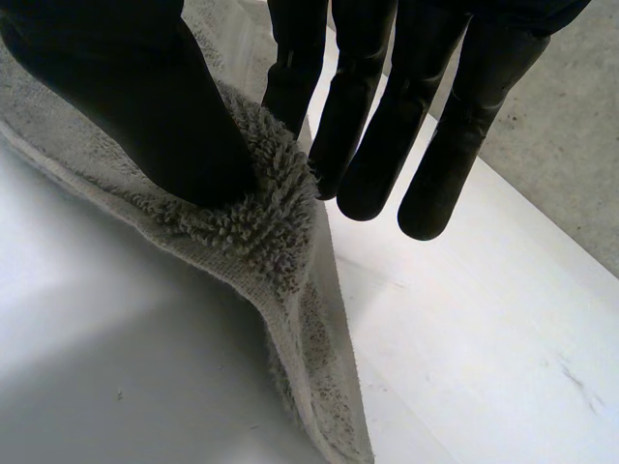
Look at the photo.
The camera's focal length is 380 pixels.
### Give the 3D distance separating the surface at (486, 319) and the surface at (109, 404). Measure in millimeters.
Close to 246 mm.

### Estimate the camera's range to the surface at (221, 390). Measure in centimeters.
Its depth is about 14.3 cm.

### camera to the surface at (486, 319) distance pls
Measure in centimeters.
Close to 27.3 cm.

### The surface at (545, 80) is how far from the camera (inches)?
That's 22.1 in.

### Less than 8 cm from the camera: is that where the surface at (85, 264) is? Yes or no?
no

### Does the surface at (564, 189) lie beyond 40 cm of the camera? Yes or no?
yes

